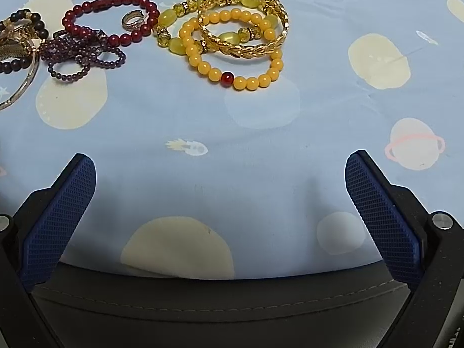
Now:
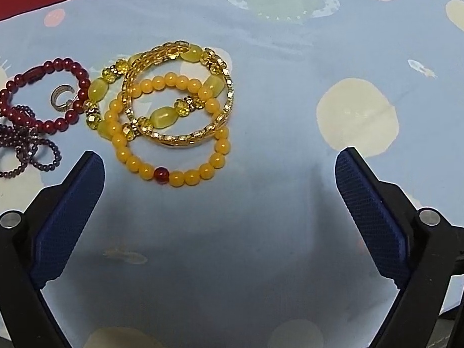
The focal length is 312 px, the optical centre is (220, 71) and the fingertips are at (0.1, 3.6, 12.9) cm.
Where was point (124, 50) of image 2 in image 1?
out of view
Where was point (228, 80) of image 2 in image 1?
[286, 16]
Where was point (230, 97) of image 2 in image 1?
[286, 27]
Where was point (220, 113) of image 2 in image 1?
[276, 39]
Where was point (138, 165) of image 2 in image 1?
[208, 68]
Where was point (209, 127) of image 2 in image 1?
[269, 46]
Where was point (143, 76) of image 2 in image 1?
[210, 11]
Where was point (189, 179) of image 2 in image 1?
[250, 84]
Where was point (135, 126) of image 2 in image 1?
[204, 42]
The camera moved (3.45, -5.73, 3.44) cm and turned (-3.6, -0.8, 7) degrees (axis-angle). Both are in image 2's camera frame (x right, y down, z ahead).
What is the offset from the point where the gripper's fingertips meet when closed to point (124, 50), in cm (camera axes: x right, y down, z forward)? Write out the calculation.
Same point in image 1: out of view, so can't triangulate
Depth: about 19.0 cm
Right of the camera: about -6.1 cm
Down from the camera: about -1.3 cm
Offset = (right, down, depth) - fingertips = (-6.1, -1.3, 19.0) - (0.1, 3.6, 12.9) = (-6.2, -4.9, 6.1) cm
Between the fingers? no
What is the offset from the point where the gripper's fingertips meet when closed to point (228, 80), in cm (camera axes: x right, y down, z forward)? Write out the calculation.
Same point in image 1: (286, 16)
Lens distortion: small
With the camera's turn undone = (286, 16) rotated by (3.6, 0.8, -7) degrees = (283, -13)
Parallax in y = -13 - 80 = -93 px
Pixels from centre = -13 - 71 = -84 px
Depth = (focal length * move down - pixels from centre * move ahead) / parallax = (312 * (-5.73) - (-84) * 3.44) / (-93) = (-1787.76 - (-288.96)) / (-93) = -1498.8 / (-93) = 16.1 cm
Right of the camera = (x - centre x) * depth / focal length = (228 - 220) * 16.1 / 312 = 0.4 cm
Down from the camera = (y - centre y) * depth / focal length = (80 - 71) * 16.1 / 312 = 0.5 cm
Offset = (right, down, depth) - fingertips = (0.4, 0.5, 16.1) - (0.1, 3.6, 12.9) = (0.3, -3.1, 3.2) cm
Between the fingers? no
